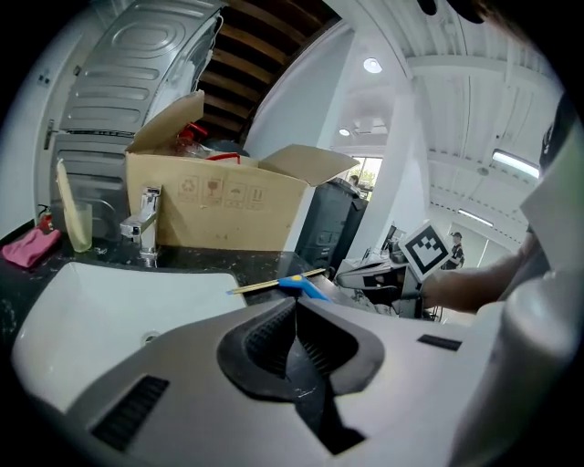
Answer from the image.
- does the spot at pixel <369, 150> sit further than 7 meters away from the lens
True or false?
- false
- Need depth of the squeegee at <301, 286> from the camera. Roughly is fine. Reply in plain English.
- Around 0.3 meters.
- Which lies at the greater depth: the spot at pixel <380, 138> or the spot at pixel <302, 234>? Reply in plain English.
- The farther one is the spot at pixel <380, 138>.
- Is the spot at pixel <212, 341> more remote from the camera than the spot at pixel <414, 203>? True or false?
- false
